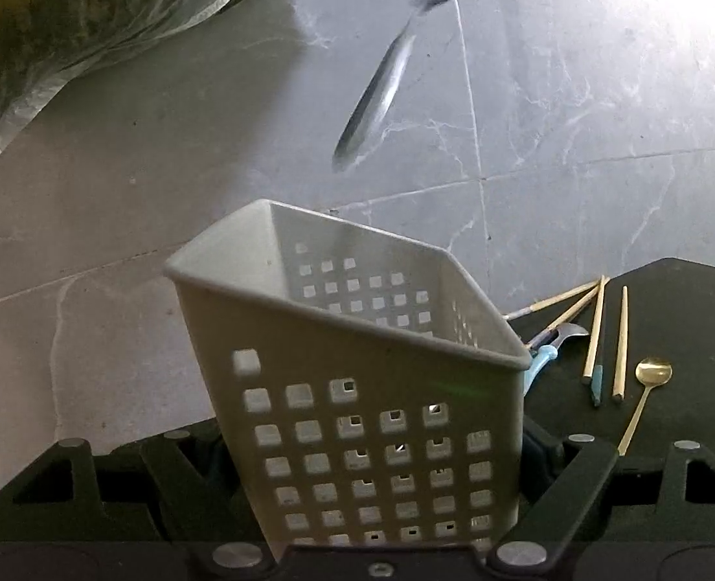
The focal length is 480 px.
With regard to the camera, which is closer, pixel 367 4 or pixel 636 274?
pixel 367 4

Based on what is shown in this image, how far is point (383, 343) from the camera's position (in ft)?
0.31

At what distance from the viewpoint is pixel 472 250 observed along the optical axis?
17.05 inches

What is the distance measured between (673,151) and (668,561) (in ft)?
2.14

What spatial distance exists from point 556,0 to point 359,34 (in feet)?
0.78

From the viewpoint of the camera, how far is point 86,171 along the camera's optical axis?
0.30 metres

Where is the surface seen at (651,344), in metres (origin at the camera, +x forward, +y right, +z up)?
(0.358, 0.250, -0.046)

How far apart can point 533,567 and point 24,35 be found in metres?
0.25

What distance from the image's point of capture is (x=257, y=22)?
0.32 metres

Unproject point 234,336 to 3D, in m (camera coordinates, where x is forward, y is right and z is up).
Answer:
(0.096, -0.025, -0.009)

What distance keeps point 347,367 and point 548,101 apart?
0.44 meters

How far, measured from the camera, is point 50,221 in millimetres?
296

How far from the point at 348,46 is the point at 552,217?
265mm

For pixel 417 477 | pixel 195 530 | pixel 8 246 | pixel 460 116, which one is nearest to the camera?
pixel 195 530

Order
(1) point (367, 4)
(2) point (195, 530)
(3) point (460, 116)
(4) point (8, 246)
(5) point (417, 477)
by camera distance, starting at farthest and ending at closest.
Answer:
(3) point (460, 116)
(1) point (367, 4)
(4) point (8, 246)
(5) point (417, 477)
(2) point (195, 530)

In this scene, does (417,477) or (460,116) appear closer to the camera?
(417,477)

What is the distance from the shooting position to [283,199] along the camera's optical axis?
1.180 ft

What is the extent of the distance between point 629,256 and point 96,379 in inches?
22.86

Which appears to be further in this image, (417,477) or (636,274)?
(636,274)

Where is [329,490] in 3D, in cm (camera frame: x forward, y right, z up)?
(10.6, -0.7, -4.6)

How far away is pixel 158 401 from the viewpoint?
0.35 meters

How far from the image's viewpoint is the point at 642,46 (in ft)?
1.54

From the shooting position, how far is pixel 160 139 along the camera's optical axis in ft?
1.03
